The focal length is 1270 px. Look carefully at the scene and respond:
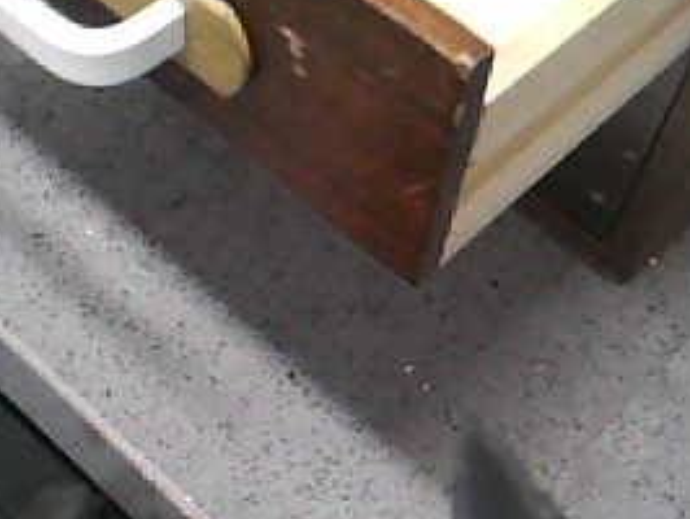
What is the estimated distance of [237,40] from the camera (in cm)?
29.6

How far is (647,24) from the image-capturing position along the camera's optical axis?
32.5 cm

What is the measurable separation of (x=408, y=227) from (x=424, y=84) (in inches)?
1.80

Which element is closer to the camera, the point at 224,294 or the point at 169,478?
the point at 169,478

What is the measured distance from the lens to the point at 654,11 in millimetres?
324

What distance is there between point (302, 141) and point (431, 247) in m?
0.041

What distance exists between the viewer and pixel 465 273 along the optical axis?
45.8cm

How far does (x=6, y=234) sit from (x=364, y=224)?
0.181 m

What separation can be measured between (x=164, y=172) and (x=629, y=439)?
0.616ft

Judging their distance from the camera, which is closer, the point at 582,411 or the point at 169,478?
the point at 169,478

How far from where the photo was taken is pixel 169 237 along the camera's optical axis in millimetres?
451

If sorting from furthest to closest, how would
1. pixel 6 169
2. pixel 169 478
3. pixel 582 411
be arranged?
pixel 6 169 → pixel 582 411 → pixel 169 478

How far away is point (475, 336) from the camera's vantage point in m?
0.442

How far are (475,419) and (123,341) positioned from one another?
4.68 inches

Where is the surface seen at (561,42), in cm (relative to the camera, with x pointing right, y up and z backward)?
(4.7, 4.7, -28.2)

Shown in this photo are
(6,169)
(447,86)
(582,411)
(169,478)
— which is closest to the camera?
(447,86)

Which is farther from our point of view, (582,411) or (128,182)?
(128,182)

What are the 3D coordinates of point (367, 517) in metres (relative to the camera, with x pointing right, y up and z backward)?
(0.007, -0.079, -0.395)

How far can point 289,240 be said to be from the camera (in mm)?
456

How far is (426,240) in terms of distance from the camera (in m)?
0.299

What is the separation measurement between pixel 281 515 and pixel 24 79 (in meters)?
0.207

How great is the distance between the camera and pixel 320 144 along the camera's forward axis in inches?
11.98

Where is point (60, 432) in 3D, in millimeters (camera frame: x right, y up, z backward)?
(-96, -58, -427)
